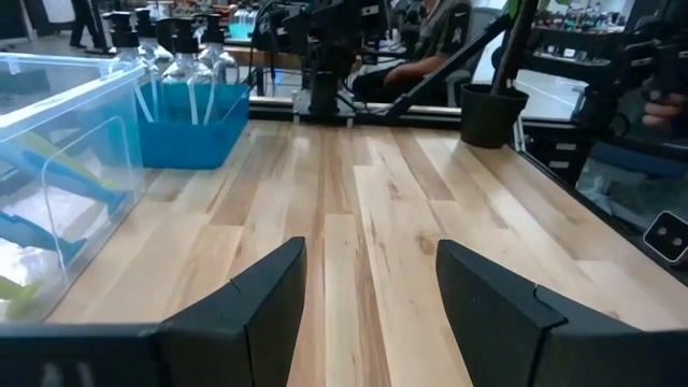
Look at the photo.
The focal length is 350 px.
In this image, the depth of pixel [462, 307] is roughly 87 millimeters.
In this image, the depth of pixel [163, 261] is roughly 325 millimeters.
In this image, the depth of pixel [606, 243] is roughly 408 millimeters.
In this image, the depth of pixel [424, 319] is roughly 289 millimeters.
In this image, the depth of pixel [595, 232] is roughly 426 millimeters.
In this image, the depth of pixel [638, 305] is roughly 319 millimeters.
